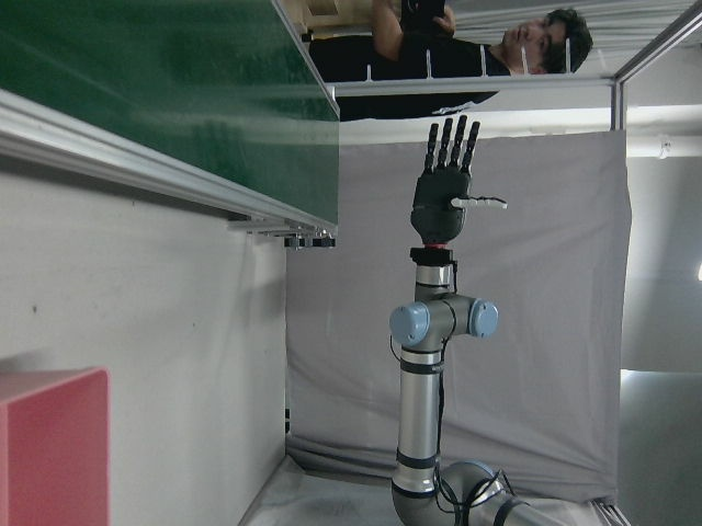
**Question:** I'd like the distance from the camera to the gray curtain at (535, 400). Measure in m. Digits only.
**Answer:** 1.396

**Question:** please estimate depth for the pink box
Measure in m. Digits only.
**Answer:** 0.452

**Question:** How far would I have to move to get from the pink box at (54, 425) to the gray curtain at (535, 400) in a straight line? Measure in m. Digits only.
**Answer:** 1.243

